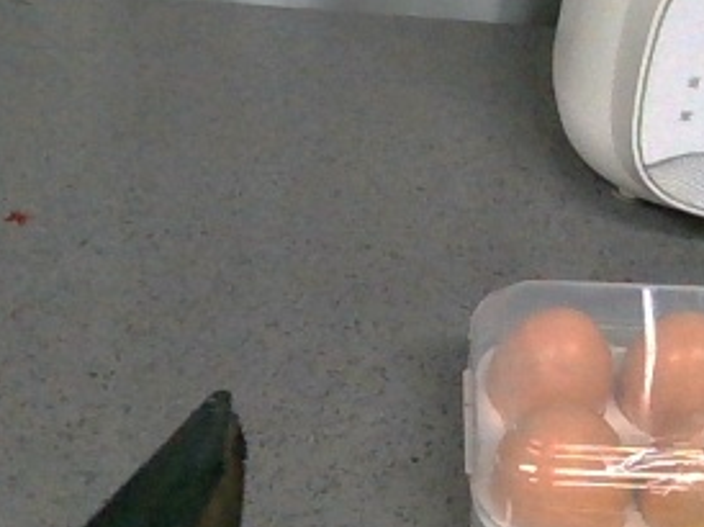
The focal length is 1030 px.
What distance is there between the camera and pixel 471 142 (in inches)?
22.88

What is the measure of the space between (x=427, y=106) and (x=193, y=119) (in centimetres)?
14.1

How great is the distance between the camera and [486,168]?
55.7 cm

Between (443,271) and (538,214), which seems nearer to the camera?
(443,271)

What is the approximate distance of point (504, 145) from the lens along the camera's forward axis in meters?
0.580

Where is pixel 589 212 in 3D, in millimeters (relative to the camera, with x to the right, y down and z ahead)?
(122, -27, 523)

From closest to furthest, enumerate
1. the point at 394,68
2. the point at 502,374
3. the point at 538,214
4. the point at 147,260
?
the point at 502,374, the point at 147,260, the point at 538,214, the point at 394,68

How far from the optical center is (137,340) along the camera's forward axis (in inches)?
16.68

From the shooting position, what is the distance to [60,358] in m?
0.411

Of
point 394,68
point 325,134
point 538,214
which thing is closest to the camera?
point 538,214

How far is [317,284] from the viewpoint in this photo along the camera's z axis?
0.461 m

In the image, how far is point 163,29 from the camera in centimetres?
71.1

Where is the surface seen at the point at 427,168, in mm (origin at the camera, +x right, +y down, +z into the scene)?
(41, -52, 555)

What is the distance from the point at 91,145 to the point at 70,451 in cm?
23.5

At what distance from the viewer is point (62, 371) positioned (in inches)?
15.97

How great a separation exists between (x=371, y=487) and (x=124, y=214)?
21.1 centimetres

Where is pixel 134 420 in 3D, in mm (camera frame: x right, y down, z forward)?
(-80, 57, 385)

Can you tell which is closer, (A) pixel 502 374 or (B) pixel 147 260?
(A) pixel 502 374

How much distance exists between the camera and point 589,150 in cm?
50.3

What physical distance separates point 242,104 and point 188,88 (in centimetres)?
4.0

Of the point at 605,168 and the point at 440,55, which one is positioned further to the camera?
the point at 440,55

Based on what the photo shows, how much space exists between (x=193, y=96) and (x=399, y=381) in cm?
28.4
